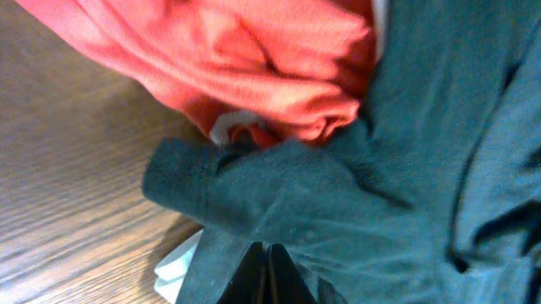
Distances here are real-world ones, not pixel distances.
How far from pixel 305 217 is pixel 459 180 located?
7.9 cm

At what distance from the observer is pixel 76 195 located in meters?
0.117

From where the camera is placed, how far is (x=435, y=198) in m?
0.127

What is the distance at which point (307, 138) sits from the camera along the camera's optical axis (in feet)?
0.367

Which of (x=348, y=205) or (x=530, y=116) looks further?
(x=530, y=116)

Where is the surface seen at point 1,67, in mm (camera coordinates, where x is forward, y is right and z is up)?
(102, -97, 31)

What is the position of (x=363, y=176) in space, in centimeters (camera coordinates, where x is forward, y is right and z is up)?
(11.3, 3.6, -1.0)

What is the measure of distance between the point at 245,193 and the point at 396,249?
0.224ft

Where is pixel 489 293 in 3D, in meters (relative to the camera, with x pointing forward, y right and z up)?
(0.159, 0.120, -0.077)

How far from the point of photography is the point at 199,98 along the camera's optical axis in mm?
110

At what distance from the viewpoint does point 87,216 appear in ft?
0.392

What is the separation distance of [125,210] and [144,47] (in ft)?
0.229

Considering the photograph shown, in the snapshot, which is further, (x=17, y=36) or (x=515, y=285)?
(x=515, y=285)

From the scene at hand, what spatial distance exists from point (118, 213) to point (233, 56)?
0.083m

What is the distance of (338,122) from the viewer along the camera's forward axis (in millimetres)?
110

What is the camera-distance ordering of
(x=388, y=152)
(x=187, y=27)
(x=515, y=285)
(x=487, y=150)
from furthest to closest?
(x=515, y=285) → (x=487, y=150) → (x=388, y=152) → (x=187, y=27)

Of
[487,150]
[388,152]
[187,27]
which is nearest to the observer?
[187,27]

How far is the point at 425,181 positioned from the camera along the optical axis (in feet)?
0.403

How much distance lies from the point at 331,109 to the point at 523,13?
0.344 feet

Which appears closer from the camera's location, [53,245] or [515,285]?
[53,245]

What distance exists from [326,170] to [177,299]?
3.50 inches

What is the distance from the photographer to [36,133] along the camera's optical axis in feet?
0.356

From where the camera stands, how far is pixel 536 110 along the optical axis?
0.468ft
